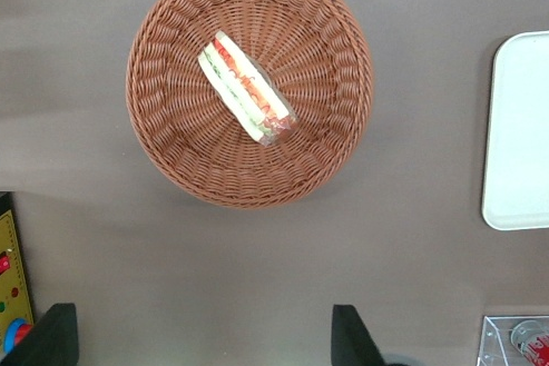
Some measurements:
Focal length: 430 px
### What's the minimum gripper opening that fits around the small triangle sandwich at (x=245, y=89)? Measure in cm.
~5.2 centimetres

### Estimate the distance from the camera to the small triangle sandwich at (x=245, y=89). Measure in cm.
~47.0 centimetres

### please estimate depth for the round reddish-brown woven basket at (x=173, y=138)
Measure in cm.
~56.9 centimetres

